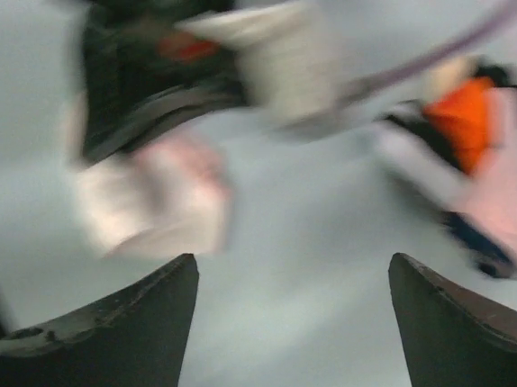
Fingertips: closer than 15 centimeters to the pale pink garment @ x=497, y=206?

no

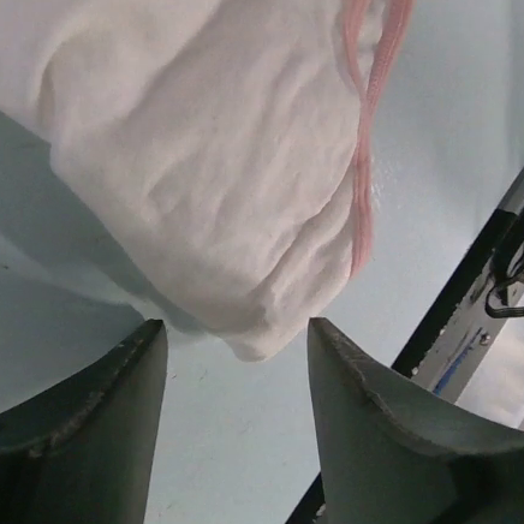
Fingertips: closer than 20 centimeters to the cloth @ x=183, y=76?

yes

